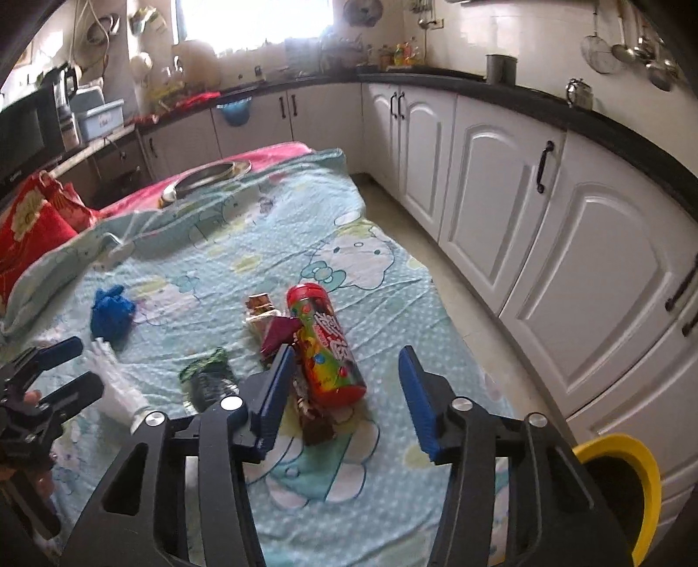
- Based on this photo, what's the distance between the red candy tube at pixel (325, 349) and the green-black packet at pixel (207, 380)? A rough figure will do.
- roughly 8 cm
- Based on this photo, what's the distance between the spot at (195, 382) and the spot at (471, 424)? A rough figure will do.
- roughly 17 cm
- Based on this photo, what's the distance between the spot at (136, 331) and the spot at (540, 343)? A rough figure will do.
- roughly 84 cm
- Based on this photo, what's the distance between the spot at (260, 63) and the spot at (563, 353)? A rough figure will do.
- roughly 222 cm
